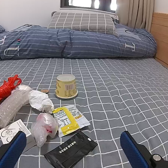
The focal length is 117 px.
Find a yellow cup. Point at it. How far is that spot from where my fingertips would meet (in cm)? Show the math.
Where the fingertips would meet: at (75, 132), depth ≈ 12.9 cm
Yellow cup: at (66, 88), depth ≈ 39.5 cm
Forward = object depth − fingertip depth = 39.5 − 12.9 = 26.6 cm
Right of the fingertips ≈ -2.7 cm
Down from the fingertips ≈ -7.7 cm
Straight-line distance = √(forward² + right² + down²) = √(26.6² + (-2.7)² + (-7.7)²) = 27.8 cm
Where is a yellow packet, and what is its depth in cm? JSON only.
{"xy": [66, 119], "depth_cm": 32.3}
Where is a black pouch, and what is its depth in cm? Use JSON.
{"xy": [71, 151], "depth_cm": 25.1}
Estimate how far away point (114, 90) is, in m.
0.482
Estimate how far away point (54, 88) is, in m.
0.477
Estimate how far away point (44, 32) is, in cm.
75.3
